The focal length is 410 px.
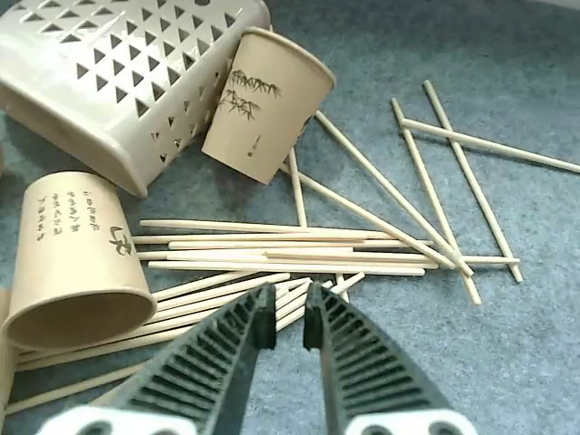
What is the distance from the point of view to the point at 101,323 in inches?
9.69

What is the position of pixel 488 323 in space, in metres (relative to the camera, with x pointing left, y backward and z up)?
(-0.131, -0.289, -0.074)

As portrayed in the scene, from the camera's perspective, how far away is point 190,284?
0.893ft

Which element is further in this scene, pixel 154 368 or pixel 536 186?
pixel 536 186

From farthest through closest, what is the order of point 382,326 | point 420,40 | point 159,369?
point 420,40 > point 382,326 > point 159,369

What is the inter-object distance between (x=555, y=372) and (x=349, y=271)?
0.515ft

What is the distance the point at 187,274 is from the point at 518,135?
0.296 meters

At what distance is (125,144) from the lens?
0.231 metres

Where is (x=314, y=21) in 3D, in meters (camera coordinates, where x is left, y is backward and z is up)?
(-0.013, -0.383, 0.184)

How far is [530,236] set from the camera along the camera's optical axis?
0.317 m

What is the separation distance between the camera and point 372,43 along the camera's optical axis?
0.380 m

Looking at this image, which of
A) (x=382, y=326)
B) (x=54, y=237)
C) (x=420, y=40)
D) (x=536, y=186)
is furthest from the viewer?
(x=420, y=40)

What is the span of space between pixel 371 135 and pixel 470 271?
13.3 cm

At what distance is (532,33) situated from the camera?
0.404 m

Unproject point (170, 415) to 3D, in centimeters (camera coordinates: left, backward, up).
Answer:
(2.5, -7.8, -3.8)

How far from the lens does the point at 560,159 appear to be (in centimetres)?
34.8

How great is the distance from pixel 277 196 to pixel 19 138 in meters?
0.196

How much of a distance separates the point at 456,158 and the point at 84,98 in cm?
27.2

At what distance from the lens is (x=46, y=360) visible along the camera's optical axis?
24.8 cm

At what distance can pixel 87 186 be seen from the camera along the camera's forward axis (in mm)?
239

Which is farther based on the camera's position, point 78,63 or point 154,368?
point 78,63

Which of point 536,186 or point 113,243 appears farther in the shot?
point 536,186

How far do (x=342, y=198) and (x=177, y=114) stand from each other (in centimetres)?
12.9
